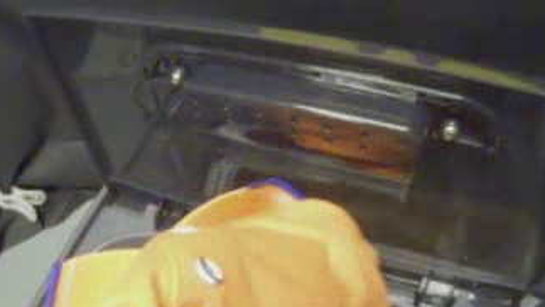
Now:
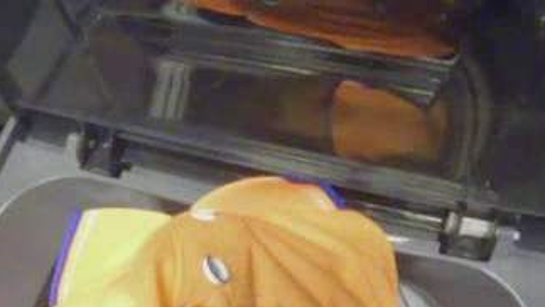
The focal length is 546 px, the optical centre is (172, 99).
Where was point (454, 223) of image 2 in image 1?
[425, 285]
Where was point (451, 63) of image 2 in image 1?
[409, 180]
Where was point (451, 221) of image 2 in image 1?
[422, 283]
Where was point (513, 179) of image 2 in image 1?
[474, 253]
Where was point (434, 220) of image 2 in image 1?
[410, 281]
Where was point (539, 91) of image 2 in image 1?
[474, 197]
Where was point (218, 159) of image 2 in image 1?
hidden
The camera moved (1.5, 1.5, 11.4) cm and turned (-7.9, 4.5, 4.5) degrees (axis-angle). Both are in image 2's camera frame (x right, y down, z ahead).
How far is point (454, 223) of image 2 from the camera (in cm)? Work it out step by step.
In image 1: (425, 285)
Lens distortion: too large to triangulate
Depth by eye ≈ 23.7 cm
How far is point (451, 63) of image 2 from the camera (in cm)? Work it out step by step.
In image 1: (409, 180)
Lens distortion: too large to triangulate
Depth by eye ≈ 16.8 cm
